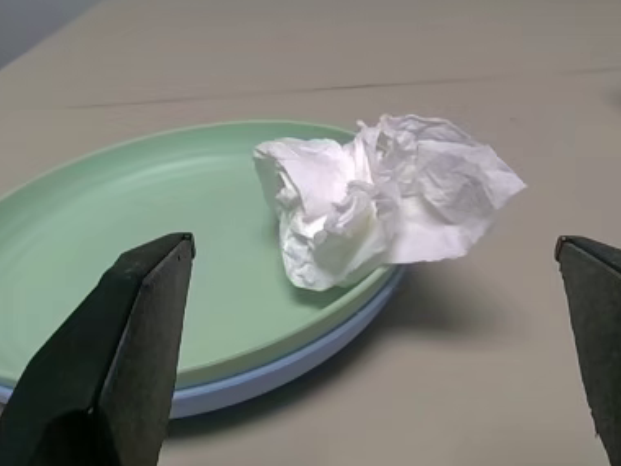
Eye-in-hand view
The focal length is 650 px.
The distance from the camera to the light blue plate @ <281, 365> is 7.4 inches.
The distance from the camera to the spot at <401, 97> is 16.9 inches.
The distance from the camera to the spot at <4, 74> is 23.3 inches.
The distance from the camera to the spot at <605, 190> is 11.9 inches.
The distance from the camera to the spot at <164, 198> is 12.3 inches.
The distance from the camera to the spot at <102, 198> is 12.3 inches.
